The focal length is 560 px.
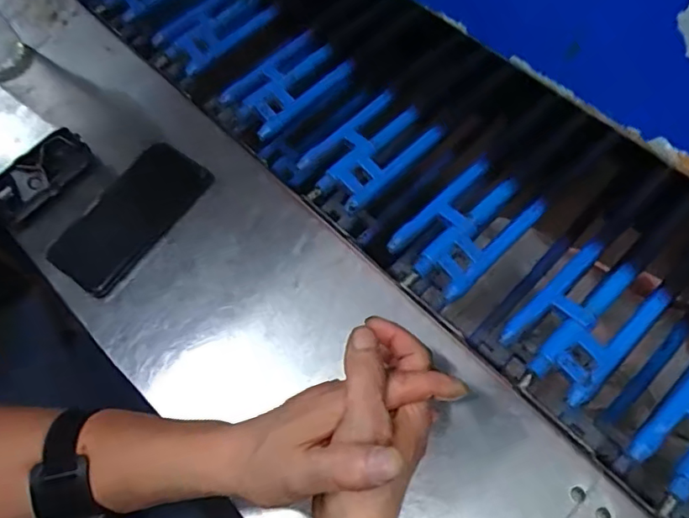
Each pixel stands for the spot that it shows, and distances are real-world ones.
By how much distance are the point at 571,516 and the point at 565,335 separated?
158 mm

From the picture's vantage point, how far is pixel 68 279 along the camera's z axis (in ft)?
1.729

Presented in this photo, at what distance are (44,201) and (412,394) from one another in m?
0.435

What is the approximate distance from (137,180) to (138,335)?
0.159 m

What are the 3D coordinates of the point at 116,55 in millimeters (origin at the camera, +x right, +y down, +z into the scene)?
(-261, -232, 638)

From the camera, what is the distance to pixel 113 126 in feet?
2.107

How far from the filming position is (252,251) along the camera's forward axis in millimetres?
536

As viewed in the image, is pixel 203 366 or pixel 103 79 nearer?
pixel 203 366

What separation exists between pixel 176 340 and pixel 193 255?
0.089 metres

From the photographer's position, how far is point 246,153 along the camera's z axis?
23.07 inches

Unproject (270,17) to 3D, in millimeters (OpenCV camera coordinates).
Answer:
(-96, -312, 720)

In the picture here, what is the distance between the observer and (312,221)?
534 millimetres

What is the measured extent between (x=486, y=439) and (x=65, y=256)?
0.421 meters

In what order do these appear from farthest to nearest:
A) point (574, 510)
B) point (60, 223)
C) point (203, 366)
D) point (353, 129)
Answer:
point (353, 129)
point (60, 223)
point (203, 366)
point (574, 510)

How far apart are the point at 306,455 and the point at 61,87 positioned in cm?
54.9

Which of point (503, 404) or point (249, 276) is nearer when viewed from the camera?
point (503, 404)

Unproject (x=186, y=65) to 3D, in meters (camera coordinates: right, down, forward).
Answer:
(-0.203, -0.250, 0.718)

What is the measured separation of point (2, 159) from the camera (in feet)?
1.988

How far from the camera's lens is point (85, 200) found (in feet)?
1.847

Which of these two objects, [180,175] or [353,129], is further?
[353,129]

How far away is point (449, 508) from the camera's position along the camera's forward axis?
0.421m

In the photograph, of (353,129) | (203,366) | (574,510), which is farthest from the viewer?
(353,129)

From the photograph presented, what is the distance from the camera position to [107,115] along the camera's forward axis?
25.35 inches
